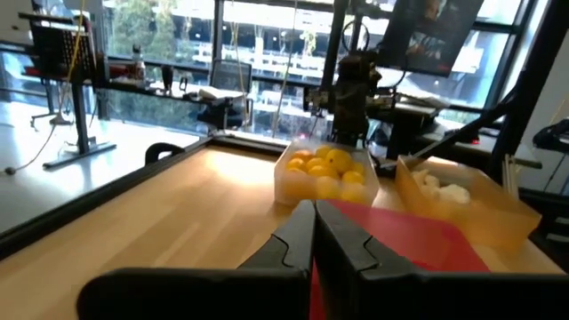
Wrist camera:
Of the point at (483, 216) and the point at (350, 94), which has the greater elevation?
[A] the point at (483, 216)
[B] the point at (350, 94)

B

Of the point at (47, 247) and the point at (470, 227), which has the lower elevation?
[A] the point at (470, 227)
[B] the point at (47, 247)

B

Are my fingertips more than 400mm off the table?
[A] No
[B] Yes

A

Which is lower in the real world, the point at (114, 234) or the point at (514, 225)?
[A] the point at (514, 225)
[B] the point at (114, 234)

B

